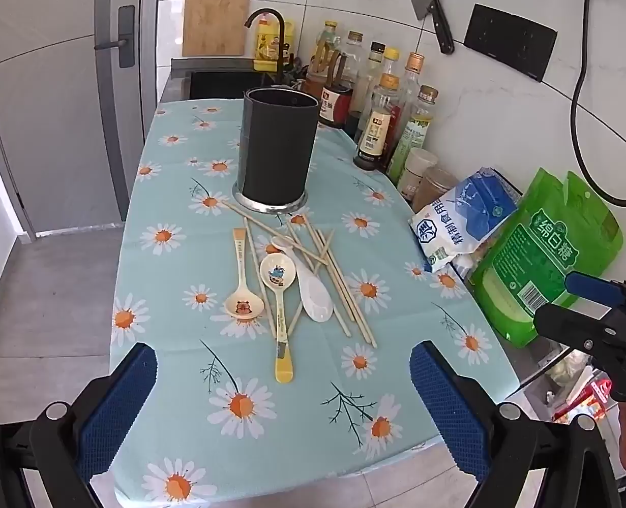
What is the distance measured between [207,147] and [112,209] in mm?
1199

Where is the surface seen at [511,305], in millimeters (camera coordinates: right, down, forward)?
(272, 68, 363)

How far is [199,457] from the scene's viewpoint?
21.2cm

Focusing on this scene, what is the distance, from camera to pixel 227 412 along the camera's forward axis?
0.25 metres

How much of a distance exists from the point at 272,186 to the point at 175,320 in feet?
0.76

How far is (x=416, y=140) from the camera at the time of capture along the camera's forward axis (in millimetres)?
533

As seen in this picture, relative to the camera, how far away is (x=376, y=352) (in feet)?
1.07

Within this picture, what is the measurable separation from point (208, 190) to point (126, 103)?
1.03 meters

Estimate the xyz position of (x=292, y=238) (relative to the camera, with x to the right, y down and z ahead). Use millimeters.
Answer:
(-27, -21, 426)

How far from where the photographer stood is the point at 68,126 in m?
1.01

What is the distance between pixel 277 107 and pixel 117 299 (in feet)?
0.97

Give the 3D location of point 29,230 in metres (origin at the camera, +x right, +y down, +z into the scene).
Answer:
(-1.603, -0.142, 1.240)

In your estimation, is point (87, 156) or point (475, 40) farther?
point (87, 156)

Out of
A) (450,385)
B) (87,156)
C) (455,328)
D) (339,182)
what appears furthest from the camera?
(87,156)

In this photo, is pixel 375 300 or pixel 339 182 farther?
pixel 339 182

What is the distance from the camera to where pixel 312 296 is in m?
0.34

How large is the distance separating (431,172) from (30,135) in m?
1.62

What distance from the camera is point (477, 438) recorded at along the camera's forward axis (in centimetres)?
6.4

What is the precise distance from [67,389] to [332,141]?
1.29m

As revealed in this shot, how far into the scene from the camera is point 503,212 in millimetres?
372

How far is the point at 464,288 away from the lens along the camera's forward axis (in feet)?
1.40

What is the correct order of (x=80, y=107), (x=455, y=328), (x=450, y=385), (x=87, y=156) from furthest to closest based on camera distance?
(x=87, y=156), (x=80, y=107), (x=455, y=328), (x=450, y=385)

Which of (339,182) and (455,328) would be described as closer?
(455,328)
